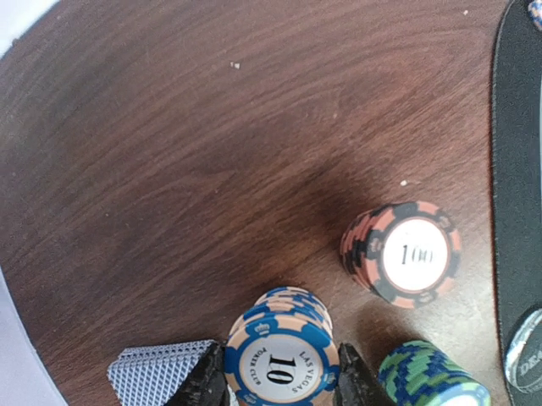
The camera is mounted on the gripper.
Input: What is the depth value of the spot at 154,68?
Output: Approximately 5.8 in.
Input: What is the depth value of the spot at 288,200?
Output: Approximately 5.5 in.
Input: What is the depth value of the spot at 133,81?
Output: Approximately 5.8 in.
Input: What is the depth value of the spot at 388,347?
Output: Approximately 5.2 in.
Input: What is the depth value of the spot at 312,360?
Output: Approximately 3.3 in.
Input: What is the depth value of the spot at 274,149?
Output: Approximately 5.5 in.
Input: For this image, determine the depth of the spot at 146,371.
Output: I'd estimate 4.8 in.
